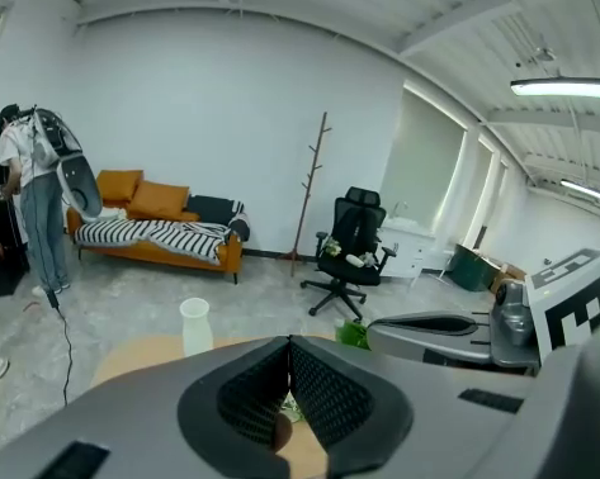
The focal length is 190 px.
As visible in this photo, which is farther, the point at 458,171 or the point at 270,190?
the point at 458,171

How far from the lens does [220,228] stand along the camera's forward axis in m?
1.766

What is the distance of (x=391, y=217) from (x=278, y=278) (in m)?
1.675

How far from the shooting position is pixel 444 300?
2239 mm

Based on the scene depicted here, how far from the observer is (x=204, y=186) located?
1870 mm

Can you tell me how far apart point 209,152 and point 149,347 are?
183.7 centimetres

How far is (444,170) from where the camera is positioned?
2500 millimetres

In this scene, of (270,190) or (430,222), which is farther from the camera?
(430,222)

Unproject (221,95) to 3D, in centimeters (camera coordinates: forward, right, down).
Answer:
(156.4, -77.2, -145.2)

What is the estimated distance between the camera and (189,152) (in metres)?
1.699

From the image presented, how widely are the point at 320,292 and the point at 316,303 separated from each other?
202mm

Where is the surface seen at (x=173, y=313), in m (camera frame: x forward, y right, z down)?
(1.163, -0.904, 0.537)

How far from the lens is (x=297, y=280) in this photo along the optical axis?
2.011 metres

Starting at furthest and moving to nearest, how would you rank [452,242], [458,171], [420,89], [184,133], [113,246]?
[452,242] > [458,171] > [420,89] > [184,133] > [113,246]

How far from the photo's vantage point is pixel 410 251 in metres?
2.162

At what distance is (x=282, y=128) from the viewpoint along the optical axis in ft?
5.994

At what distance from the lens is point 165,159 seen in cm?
165.2

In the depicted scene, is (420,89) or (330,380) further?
(420,89)

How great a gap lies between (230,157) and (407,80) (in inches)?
94.71

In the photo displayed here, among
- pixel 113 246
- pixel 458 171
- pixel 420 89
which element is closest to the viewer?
pixel 113 246

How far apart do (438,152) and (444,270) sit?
2.004 metres

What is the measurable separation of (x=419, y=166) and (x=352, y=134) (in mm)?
1142

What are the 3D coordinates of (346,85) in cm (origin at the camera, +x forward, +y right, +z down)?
(176.8, 53.7, -170.8)
